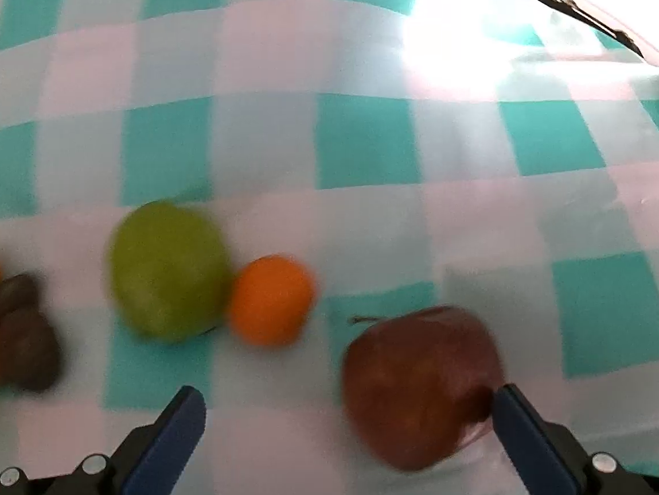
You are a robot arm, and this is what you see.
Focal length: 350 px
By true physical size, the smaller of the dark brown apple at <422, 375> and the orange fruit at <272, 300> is the orange fruit.
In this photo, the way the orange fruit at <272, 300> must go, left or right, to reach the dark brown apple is right.
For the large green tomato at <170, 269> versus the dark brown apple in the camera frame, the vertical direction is up.
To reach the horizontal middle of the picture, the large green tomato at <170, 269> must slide right.
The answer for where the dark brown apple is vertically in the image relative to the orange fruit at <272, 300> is down.
